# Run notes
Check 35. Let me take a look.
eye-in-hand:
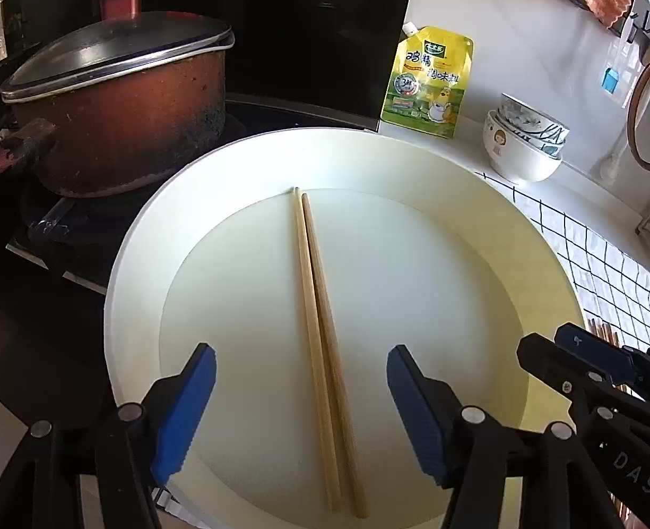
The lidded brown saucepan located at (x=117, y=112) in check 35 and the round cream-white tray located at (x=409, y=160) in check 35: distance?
8.8 inches

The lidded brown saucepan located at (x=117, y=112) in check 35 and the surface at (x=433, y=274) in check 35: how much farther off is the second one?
3.7 inches

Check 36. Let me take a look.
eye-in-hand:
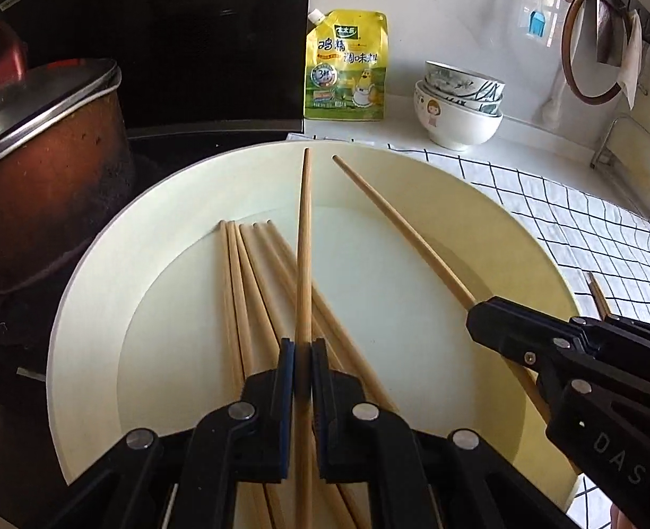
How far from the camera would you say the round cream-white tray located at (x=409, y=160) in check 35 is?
10.2 inches

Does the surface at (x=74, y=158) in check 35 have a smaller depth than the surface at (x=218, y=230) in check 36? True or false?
true

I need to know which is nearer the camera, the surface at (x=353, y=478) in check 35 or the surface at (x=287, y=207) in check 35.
the surface at (x=353, y=478) in check 35

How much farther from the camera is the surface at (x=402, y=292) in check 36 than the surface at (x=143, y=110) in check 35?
2.4 inches

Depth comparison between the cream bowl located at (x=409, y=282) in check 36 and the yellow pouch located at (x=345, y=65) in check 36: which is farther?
the yellow pouch

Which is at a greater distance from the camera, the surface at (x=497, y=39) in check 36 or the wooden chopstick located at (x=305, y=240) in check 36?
the surface at (x=497, y=39) in check 36

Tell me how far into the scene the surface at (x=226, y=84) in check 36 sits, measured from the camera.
14.3 inches

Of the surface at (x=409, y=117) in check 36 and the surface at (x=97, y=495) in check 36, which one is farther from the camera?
the surface at (x=409, y=117) in check 36

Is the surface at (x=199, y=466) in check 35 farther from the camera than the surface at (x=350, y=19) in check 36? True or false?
false

